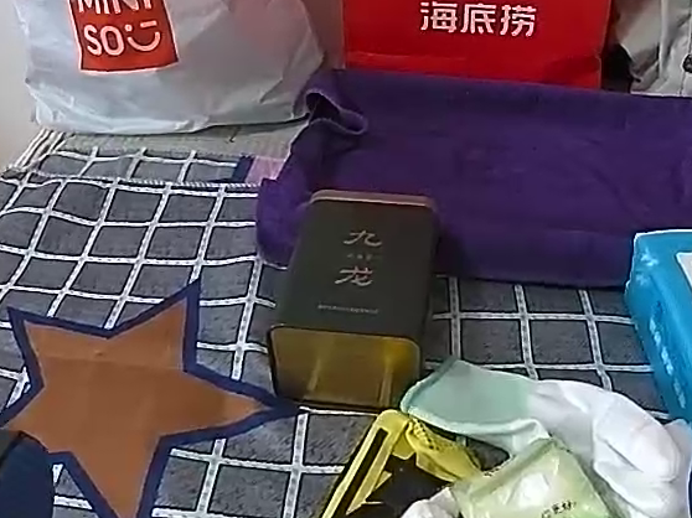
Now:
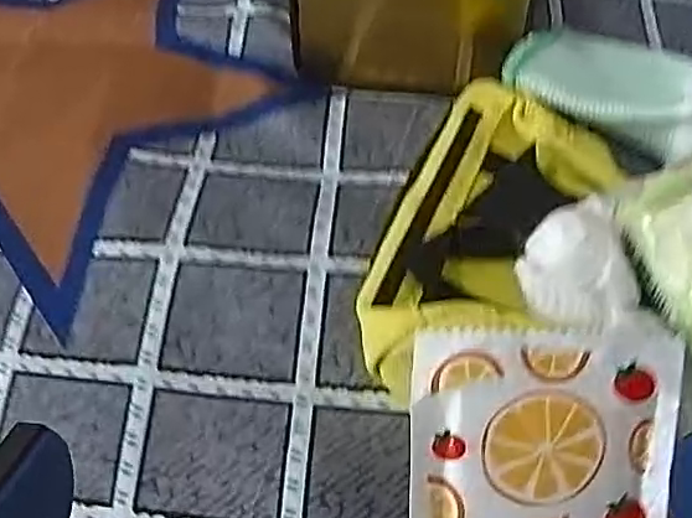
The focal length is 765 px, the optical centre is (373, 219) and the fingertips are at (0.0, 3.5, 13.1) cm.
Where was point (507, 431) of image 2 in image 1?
out of view
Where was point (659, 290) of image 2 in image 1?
out of view
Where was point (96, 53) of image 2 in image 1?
[143, 374]
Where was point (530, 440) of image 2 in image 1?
out of view
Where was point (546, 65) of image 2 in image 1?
[427, 399]
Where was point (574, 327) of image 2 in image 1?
out of view
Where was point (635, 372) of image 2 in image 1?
out of view
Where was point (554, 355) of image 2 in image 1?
out of view
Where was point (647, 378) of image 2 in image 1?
out of view
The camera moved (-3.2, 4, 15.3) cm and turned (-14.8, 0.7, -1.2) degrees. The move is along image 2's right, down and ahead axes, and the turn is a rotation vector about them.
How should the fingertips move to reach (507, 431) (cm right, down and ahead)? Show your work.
In image 1: out of view, so can't triangulate
Depth ≈ 16.5 cm
Right of the camera ≈ 3.0 cm
Down from the camera ≈ 4.8 cm
From the fingertips = (right, down, depth) − fingertips = (3.0, 4.8, 16.5) − (0.0, 3.5, 13.1) = (3.0, 1.3, 3.4) cm
Between the fingers? no
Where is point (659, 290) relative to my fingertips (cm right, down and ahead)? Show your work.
In image 1: out of view, so can't triangulate
Depth ≈ 18.1 cm
Right of the camera ≈ 7.1 cm
Down from the camera ≈ 1.8 cm
From the fingertips = (right, down, depth) − fingertips = (7.1, 1.8, 18.1) − (0.0, 3.5, 13.1) = (7.1, -1.7, 5.0) cm
Between the fingers? no
